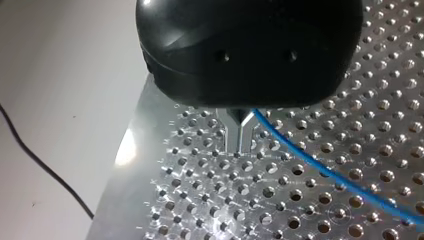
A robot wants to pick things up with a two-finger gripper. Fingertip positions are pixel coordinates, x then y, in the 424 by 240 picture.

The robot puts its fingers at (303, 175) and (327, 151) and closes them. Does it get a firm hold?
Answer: Yes

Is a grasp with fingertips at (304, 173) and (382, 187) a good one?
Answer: No

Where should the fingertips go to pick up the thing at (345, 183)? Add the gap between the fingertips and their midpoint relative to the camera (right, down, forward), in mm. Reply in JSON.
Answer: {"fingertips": [[304, 179], [329, 151]], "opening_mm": 30, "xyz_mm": [78, 29, 231]}

